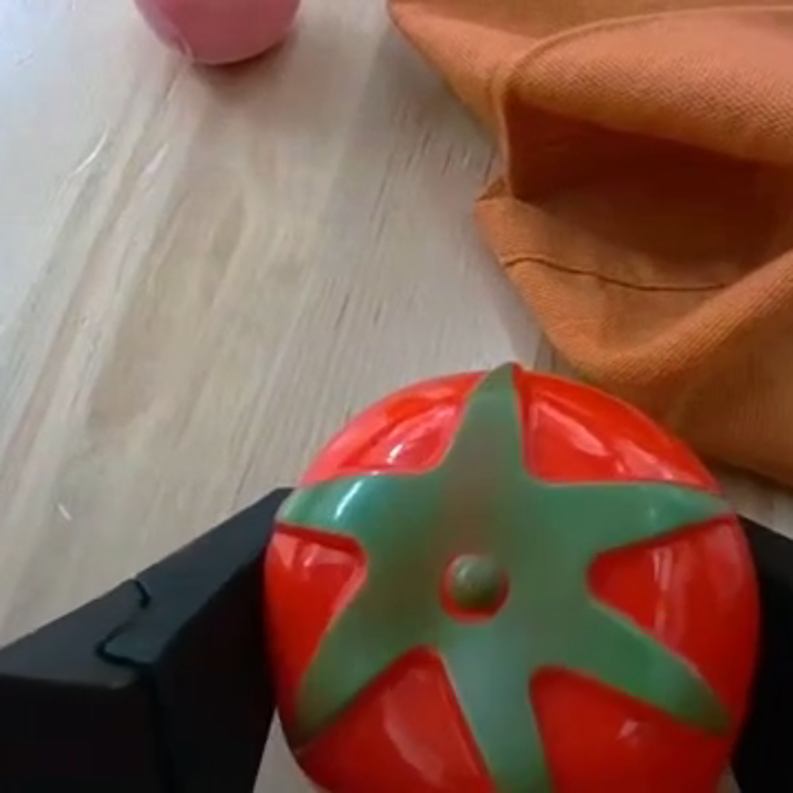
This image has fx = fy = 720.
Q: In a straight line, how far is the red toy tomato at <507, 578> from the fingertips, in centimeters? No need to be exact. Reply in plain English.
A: approx 4 centimeters
